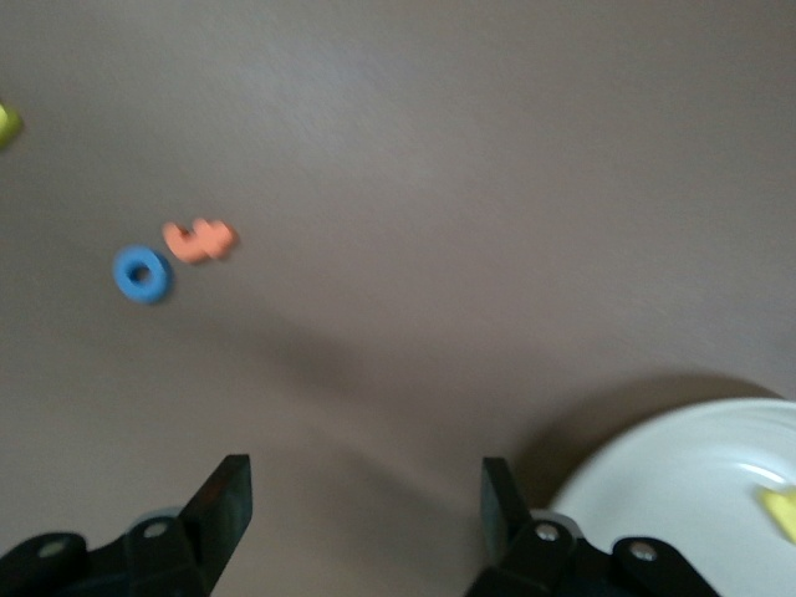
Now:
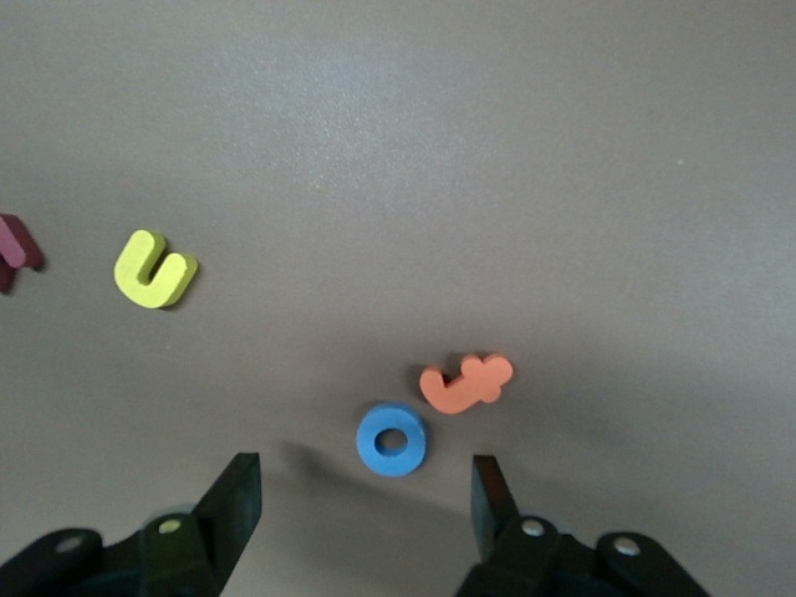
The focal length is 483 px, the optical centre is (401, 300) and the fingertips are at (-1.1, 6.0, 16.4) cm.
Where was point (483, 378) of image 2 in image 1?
[209, 237]
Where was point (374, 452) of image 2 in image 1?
[127, 279]
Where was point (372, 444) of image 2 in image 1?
[126, 274]
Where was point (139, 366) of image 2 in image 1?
out of view
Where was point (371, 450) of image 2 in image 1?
[124, 278]
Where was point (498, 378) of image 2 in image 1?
[220, 240]
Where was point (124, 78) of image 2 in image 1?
out of view
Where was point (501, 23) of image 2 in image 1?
out of view
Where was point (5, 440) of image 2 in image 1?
out of view
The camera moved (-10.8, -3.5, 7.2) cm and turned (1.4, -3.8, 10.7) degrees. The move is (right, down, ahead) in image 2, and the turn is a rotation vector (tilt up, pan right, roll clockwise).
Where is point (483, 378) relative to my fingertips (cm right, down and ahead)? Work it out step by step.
Match in image 1: (209, 237)
Lens distortion: small
Corrected for the turn = (209, 237) rotated by (-1.4, 3.8, -10.7) degrees = (238, 283)
Parallax in x = 238 − 483 = -245 px
Pixels from centre = 238 − 401 = -163 px
Depth = (focal length × move right − pixels from centre × move ahead) / parallax = (483 × (-10.8) − (-163) × 7.2) / (-245) = (-5216.4 − (-1173.6)) / (-245) = -4042.8 / (-245) = 16.5 cm
Right of the camera = (x − centre x) × depth / focal length = (483 − 401) × 16.5 / 483 = 2.8 cm
Down from the camera = (y − centre y) × depth / focal length = (378 − 300) × 16.5 / 483 = 2.7 cm
From the fingertips = (right, down, depth) − fingertips = (2.8, 2.7, 16.5) − (-1.1, 6.0, 16.4) = (3.9, -3.3, 0.1) cm
If I closed now, would that point be between the fingertips? no
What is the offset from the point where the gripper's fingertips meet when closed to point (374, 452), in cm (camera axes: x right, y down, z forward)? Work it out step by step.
Match in image 1: (127, 279)
Lens distortion: small
Corrected for the turn = (127, 279) rotated by (-1.4, 3.8, -10.7) degrees = (169, 338)
Parallax in x = 169 − 374 = -205 px
Pixels from centre = 169 − 401 = -232 px
Depth = (focal length × move right − pixels from centre × move ahead) / parallax = (483 × (-10.8) − (-232) × 7.2) / (-205) = (-5216.4 − (-1670.4)) / (-205) = -3546 / (-205) = 17.3 cm
Right of the camera = (x − centre x) × depth / focal length = (374 − 401) × 17.3 / 483 = -1.0 cm
Down from the camera = (y − centre y) × depth / focal length = (452 − 300) × 17.3 / 483 = 5.4 cm
From the fingertips = (right, down, depth) − fingertips = (-1.0, 5.4, 17.3) − (-1.1, 6.0, 16.4) = (0.1, -0.6, 0.9) cm
If I closed now, would that point be between the fingertips? maybe
